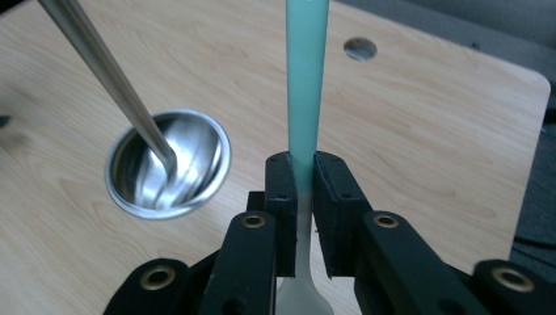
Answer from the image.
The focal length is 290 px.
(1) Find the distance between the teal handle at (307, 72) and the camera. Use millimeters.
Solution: 79 mm.
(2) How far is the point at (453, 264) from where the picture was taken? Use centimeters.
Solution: 27 cm.
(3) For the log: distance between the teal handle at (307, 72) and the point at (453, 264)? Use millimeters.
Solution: 284 mm.
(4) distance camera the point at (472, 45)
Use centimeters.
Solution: 120 cm.
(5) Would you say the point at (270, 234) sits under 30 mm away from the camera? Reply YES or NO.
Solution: NO.
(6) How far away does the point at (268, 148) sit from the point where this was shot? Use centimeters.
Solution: 34 cm.
